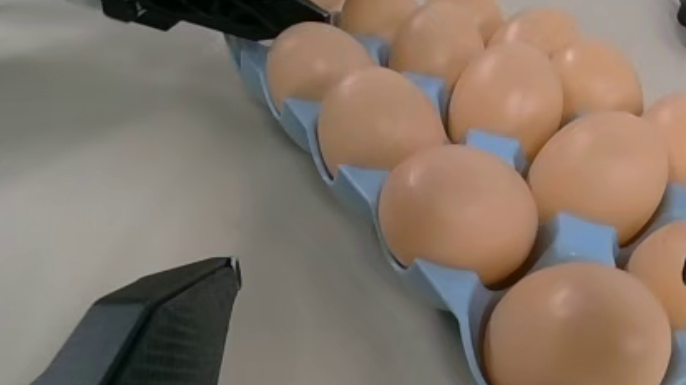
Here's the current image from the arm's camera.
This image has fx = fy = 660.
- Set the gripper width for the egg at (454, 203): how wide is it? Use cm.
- around 4.5 centimeters
